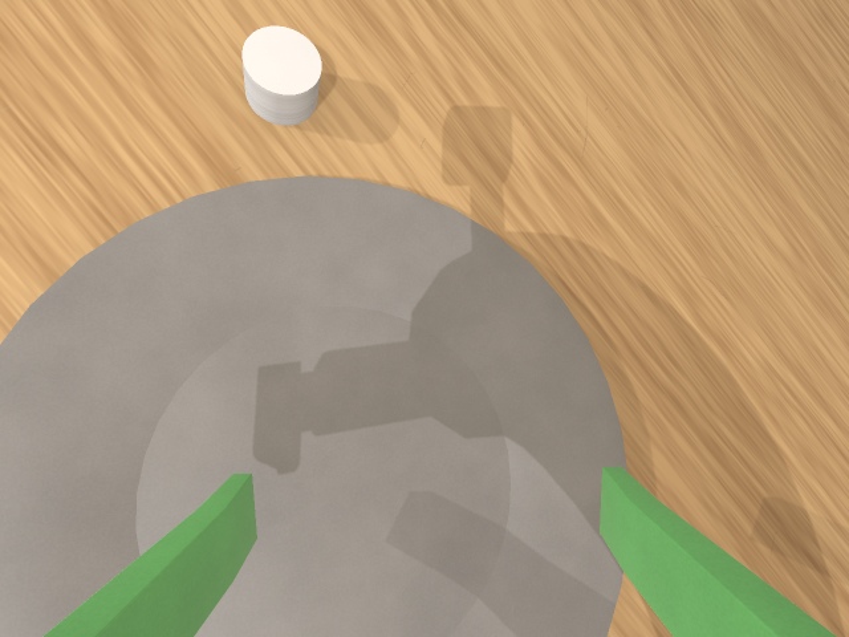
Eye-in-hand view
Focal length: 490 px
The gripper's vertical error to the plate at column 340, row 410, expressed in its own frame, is 0.012 m up.
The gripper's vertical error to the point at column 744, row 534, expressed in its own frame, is 0.069 m down.
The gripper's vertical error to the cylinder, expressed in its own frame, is 0.149 m up.
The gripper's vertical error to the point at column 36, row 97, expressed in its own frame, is 0.137 m up.
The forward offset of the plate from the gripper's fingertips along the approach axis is 0.051 m.
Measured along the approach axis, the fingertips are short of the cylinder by 0.073 m.
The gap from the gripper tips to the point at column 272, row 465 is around 0.071 m.
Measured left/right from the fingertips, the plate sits 0.036 m to the left.
